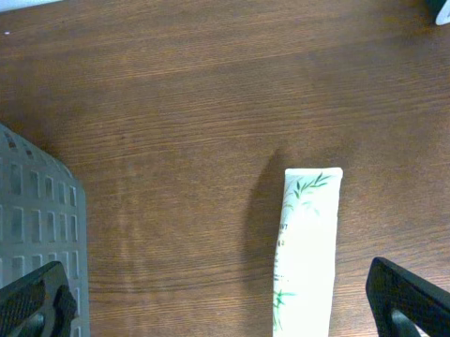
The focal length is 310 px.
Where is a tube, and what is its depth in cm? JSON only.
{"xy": [305, 256], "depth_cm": 29.6}
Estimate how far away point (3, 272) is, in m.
0.205
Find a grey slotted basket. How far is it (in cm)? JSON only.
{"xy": [3, 195], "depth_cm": 21.7}
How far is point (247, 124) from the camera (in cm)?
37.7
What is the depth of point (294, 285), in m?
0.290
